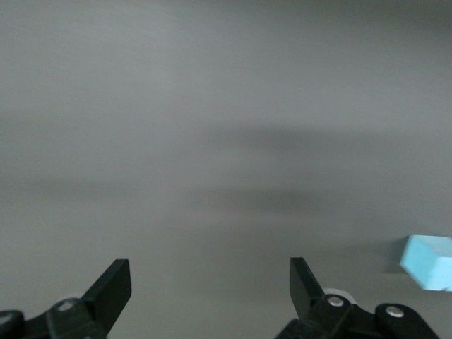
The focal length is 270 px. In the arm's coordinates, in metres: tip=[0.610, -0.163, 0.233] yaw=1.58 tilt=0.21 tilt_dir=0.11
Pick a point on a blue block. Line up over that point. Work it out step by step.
Blue block: pixel (428, 263)
Spot straight below the gripper: (216, 166)
Offset right in the picture ≈ 0.311 m
Offset up in the picture ≈ -0.146 m
Picture right, in the arm's axes = (cos(yaw), sin(yaw)) = (cos(1.58), sin(1.58)) = (-0.009, 1.000)
Picture up, in the arm's axes = (-sin(yaw), cos(yaw)) = (-1.000, -0.009)
Move = offset right × picture right + offset up × picture up = 0.311 × (-0.009, 1.000) + (-0.146) × (-1.000, -0.009) = (0.143, 0.312) m
New position = tip + move = (0.610, -0.163) + (0.143, 0.312) = (0.753, 0.149) m
Length of the move = √(0.143² + 0.312²) = 0.343 m
Lined up already (within 0.02 m)? 0.343 ≥ 0.02, so no
